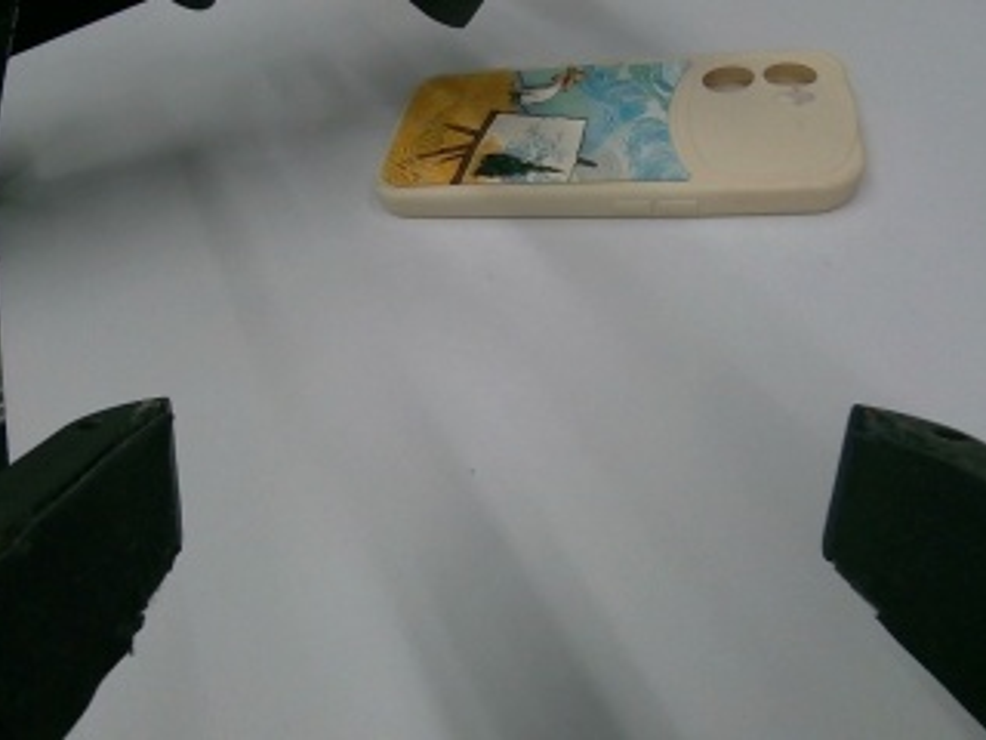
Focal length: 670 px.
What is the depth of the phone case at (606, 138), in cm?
23.5
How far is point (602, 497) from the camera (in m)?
0.176
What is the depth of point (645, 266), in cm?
21.8
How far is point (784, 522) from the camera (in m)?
0.162
